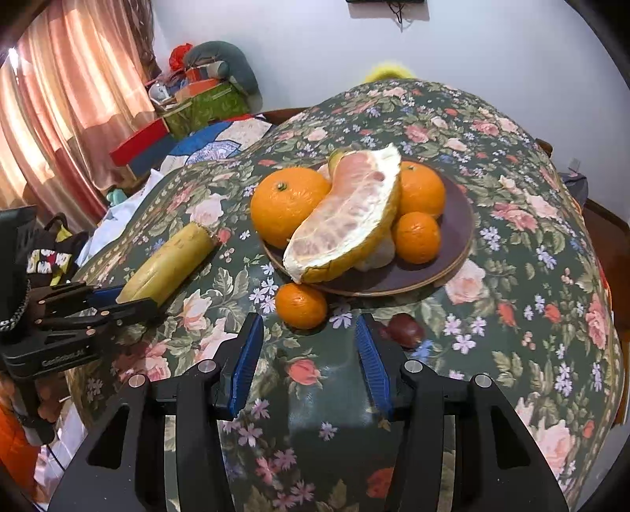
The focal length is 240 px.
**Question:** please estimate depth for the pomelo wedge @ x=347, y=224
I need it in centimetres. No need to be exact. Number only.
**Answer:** 13

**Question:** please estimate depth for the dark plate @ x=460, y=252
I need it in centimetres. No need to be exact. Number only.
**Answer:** 15

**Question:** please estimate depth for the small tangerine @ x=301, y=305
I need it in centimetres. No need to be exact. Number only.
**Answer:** 15

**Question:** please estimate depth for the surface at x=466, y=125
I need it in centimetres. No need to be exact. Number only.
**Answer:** 33

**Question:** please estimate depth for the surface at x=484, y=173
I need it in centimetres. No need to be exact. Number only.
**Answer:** 25

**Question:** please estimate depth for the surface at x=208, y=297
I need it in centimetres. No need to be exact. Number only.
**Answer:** 19

